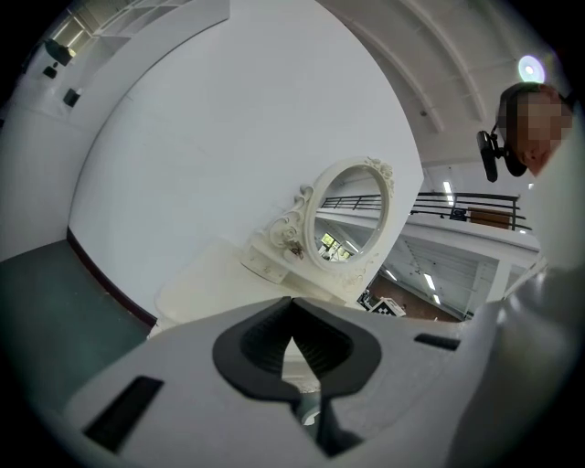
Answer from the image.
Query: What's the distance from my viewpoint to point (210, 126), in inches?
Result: 18.0
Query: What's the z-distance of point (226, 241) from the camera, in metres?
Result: 0.550
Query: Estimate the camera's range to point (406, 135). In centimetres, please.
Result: 77.2
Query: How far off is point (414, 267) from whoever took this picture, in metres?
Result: 3.574
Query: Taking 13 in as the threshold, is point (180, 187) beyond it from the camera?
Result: yes
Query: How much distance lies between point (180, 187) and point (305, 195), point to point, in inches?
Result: 21.6
